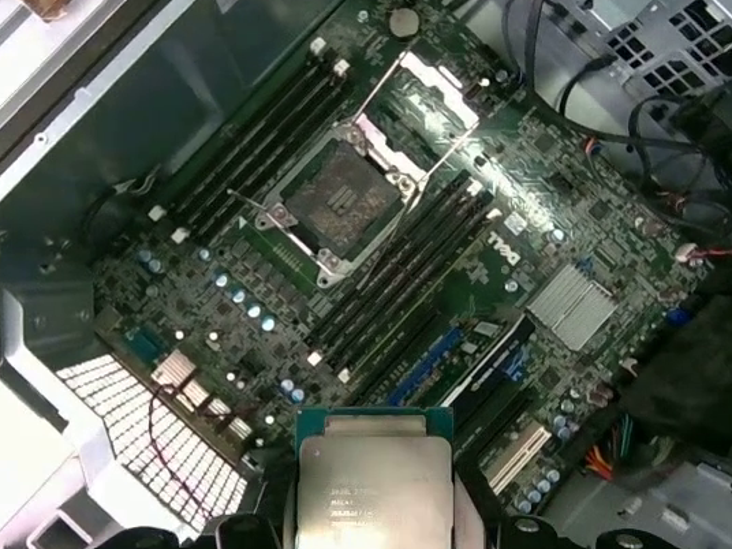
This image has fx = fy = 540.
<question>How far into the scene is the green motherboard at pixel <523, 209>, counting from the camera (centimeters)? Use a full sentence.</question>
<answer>From the viewpoint of this photo, the green motherboard at pixel <523, 209> is 36.6 cm away.</answer>
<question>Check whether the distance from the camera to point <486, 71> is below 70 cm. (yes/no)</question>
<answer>Yes.</answer>
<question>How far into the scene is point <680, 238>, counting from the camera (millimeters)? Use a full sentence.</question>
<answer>Looking through the camera, point <680, 238> is about 374 mm away.</answer>
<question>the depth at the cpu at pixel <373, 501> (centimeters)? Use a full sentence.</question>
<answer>In camera coordinates, the cpu at pixel <373, 501> has a depth of 15.0 cm.</answer>
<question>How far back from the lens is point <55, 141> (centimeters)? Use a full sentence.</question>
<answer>The camera sees point <55, 141> at a depth of 20.0 cm.</answer>
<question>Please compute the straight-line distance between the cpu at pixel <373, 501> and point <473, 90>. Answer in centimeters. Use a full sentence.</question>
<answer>From the cpu at pixel <373, 501> to point <473, 90> it is 27.9 cm.</answer>
